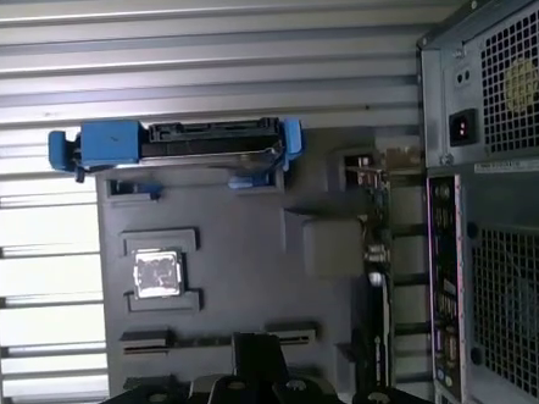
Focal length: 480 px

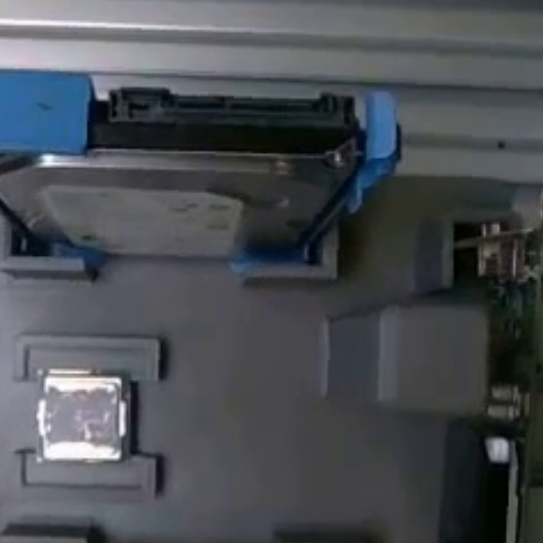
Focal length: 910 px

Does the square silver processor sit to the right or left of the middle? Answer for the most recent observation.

left

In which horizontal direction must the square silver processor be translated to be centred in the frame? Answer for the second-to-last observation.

right

